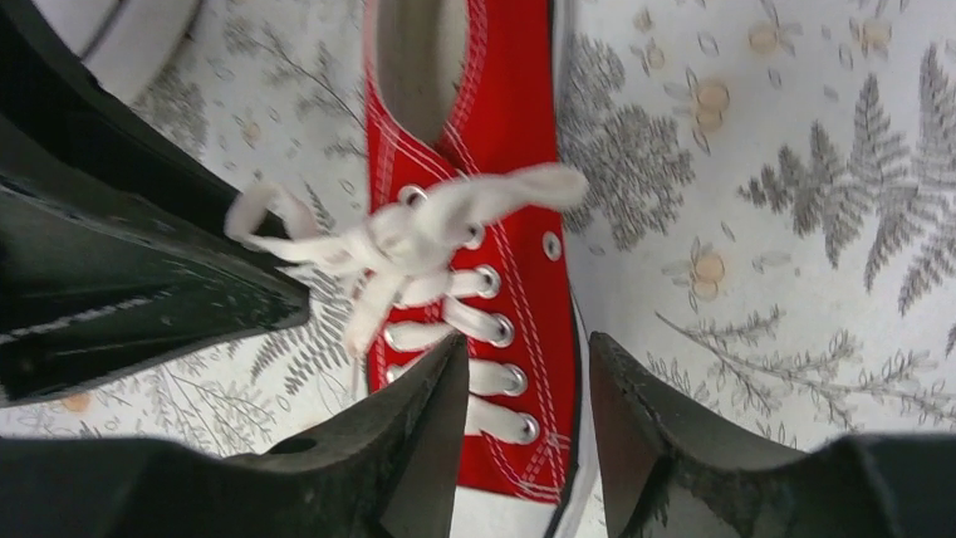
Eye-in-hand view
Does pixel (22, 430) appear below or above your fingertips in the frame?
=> below
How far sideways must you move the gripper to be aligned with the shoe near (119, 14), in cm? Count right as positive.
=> -17.3
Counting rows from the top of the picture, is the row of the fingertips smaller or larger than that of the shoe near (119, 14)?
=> larger
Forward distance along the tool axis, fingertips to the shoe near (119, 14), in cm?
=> 15.0
